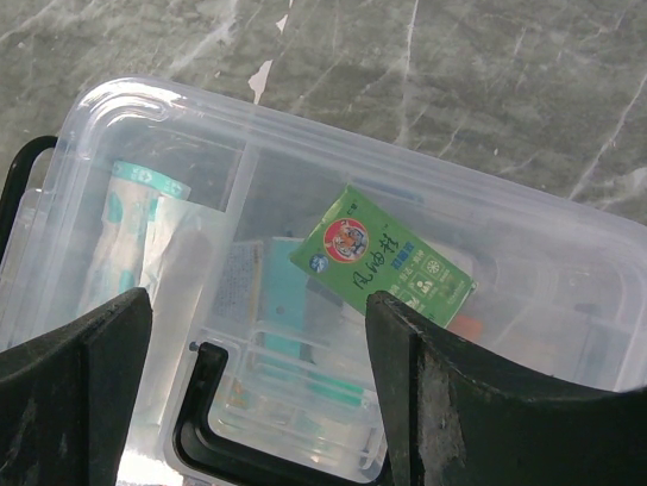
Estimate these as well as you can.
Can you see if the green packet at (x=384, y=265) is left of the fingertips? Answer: Nope
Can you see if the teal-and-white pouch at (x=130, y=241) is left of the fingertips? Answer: Yep
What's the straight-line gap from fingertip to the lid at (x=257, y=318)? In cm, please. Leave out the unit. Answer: 1.5
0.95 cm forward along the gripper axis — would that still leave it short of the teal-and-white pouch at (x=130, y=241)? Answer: Yep
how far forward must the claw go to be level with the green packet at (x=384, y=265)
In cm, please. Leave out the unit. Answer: 1.3
